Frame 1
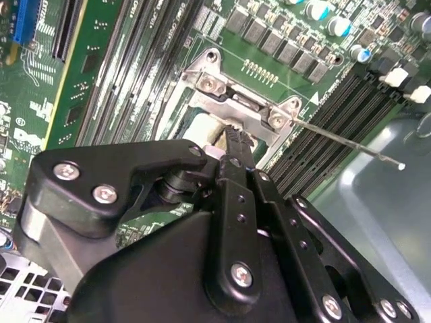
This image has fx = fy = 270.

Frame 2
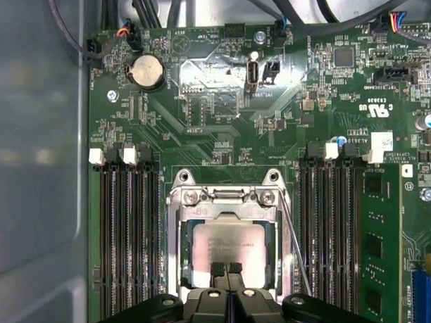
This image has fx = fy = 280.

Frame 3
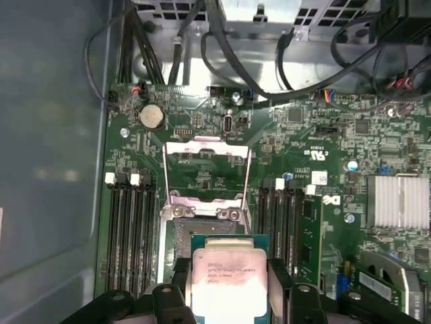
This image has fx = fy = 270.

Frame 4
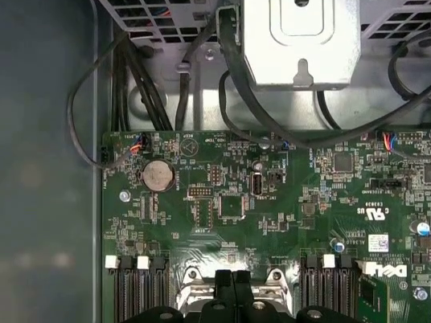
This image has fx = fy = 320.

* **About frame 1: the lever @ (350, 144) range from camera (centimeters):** 17
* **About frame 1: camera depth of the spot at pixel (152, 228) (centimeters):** 21
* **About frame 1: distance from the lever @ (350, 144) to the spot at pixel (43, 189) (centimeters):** 17
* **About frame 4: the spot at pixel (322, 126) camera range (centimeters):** 22
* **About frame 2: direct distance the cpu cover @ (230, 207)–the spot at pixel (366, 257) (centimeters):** 8
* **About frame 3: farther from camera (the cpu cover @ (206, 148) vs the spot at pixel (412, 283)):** cpu cover @ (206, 148)
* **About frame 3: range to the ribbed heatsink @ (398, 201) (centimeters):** 21
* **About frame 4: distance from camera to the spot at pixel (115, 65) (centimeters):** 23
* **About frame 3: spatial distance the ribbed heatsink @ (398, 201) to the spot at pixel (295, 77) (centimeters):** 14
